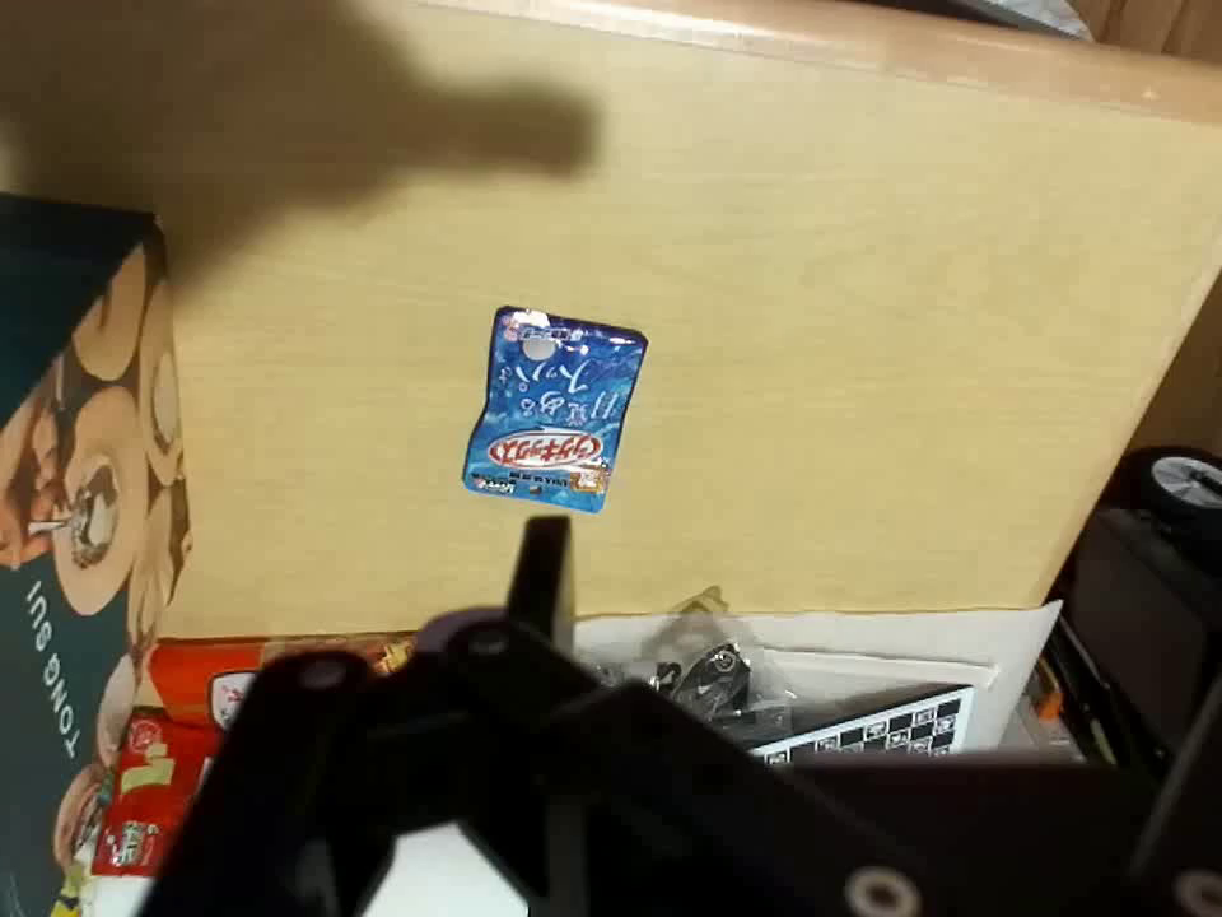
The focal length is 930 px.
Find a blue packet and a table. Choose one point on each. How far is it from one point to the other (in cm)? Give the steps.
Blue packet: pixel (556, 408), depth ≈ 52.6 cm
Table: pixel (880, 343), depth ≈ 54.3 cm
Offset in the image plane ≈ 19.0 cm
Depth offset = 54.3 - 52.6 = 1.7 cm
Straight-line distance = √(offset in the image plane² + depth offset²) = √(19.0² + 1.7²) = 19.1 cm
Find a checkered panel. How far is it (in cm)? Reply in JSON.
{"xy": [894, 727], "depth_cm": 72.6}
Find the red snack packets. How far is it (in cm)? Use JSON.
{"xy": [153, 778], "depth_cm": 60.0}
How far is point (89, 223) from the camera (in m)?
0.425
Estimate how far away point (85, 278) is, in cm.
38.4
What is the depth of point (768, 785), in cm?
8.4
